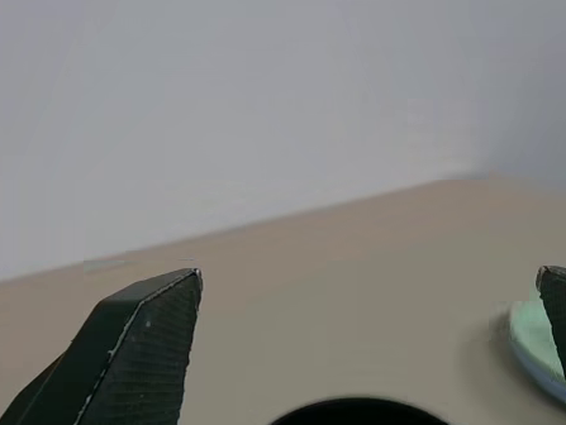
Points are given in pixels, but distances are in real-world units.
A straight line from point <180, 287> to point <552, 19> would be 932 mm long.
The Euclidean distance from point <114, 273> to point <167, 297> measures 517 mm.
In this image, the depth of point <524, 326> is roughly 359 mm.
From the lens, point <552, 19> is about 818 mm away.
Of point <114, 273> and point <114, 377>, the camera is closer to point <114, 377>.
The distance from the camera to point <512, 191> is 793 mm.
